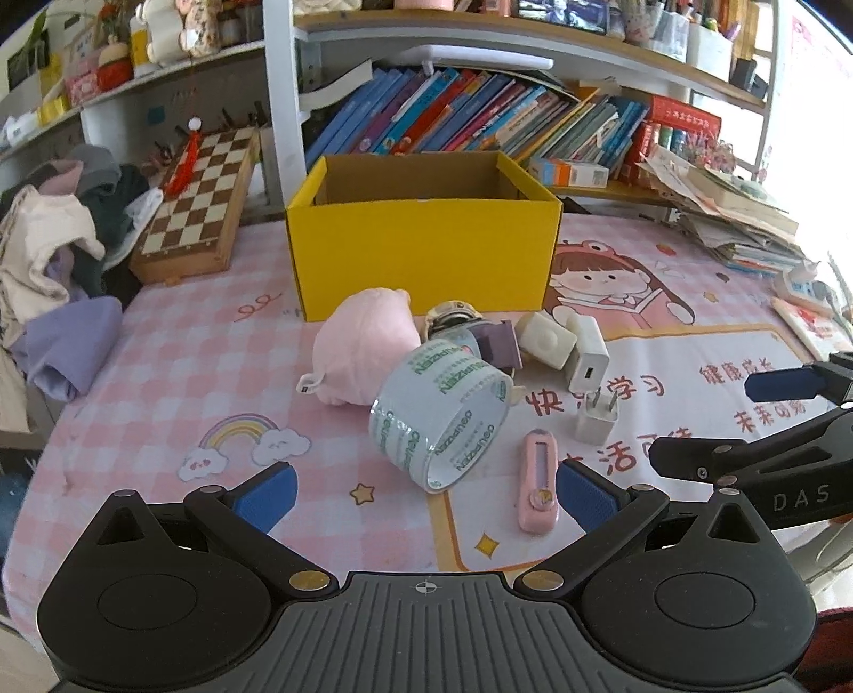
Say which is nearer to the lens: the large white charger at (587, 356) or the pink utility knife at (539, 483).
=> The pink utility knife is closer.
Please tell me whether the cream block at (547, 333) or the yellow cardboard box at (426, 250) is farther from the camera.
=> The yellow cardboard box is further away.
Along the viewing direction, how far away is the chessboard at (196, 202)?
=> Approximately 45.1 centimeters.
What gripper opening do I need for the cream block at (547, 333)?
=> 3.1 centimeters or so.
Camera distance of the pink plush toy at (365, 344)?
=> 25.1 centimeters from the camera.
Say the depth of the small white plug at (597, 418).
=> That's 25.9 centimeters.
